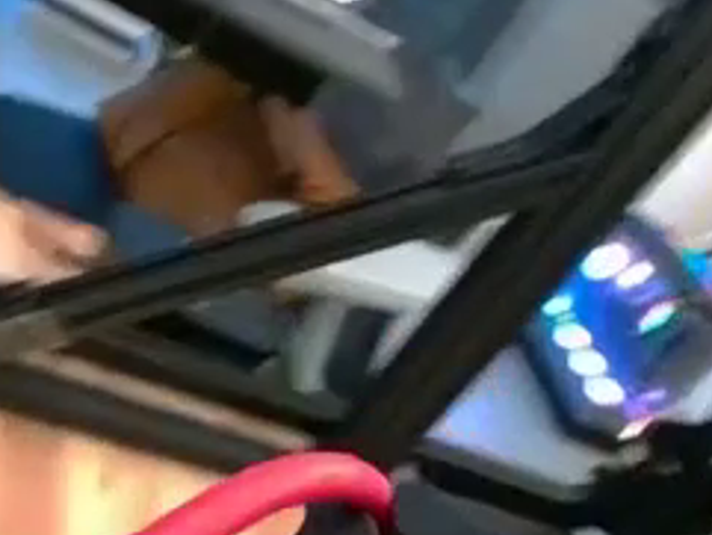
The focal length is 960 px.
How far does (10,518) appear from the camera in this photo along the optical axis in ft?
1.268

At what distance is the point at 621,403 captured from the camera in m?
2.727

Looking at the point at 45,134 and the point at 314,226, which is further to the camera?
the point at 45,134

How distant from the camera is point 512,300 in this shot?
1.508 ft

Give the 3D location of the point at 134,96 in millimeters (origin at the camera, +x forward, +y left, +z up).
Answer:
(1278, 297, 226)

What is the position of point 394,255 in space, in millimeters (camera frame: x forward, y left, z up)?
(913, -34, 9)

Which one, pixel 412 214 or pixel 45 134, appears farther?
pixel 45 134

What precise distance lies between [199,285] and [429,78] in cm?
86.3

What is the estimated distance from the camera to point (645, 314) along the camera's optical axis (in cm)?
276.0

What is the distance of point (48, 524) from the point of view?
39.7 centimetres

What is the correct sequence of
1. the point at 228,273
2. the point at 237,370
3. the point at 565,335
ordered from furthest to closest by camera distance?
the point at 565,335 > the point at 237,370 > the point at 228,273

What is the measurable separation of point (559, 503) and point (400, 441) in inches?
7.51

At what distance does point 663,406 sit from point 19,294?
2608 mm

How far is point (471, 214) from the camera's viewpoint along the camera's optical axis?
426 mm

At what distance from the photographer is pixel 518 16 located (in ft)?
3.819

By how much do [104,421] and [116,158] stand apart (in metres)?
0.828

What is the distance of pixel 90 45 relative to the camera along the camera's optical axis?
2813 millimetres

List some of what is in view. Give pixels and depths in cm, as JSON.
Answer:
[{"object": "bend", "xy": [356, 495], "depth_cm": 9.5}]
